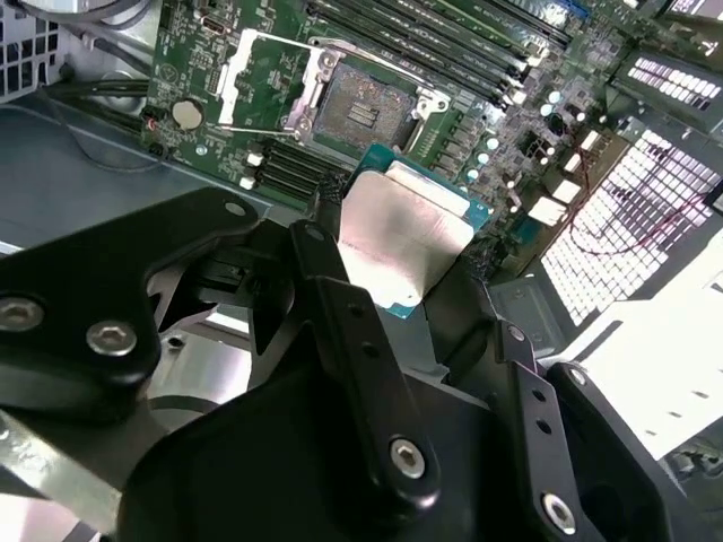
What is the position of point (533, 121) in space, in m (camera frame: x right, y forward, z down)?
(0.123, 0.315, -0.104)

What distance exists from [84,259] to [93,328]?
0.054 ft

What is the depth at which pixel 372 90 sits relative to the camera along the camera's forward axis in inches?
11.93

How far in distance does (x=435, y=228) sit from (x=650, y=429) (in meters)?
0.526

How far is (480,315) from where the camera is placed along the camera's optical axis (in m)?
0.125

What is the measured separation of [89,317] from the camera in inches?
2.54

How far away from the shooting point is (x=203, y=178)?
340mm

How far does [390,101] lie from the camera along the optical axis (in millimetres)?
307

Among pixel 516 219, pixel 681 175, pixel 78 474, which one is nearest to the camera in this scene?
pixel 78 474

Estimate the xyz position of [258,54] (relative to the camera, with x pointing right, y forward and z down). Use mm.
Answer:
(-67, 294, -141)

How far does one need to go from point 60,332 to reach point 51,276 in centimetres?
1.3

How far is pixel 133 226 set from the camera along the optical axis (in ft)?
0.280

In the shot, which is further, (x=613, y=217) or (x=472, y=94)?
(x=472, y=94)

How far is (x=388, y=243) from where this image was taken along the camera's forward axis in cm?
14.6

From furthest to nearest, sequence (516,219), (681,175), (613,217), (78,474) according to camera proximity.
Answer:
(516,219)
(613,217)
(681,175)
(78,474)

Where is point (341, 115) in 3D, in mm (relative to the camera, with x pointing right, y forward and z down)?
(-12, 313, -107)

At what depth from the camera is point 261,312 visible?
0.363 feet

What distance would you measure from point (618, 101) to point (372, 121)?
0.546ft

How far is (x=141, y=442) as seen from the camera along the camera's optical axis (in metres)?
0.062

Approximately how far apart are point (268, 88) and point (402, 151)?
104 mm

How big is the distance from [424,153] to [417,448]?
0.290 meters

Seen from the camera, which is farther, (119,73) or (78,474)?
(119,73)
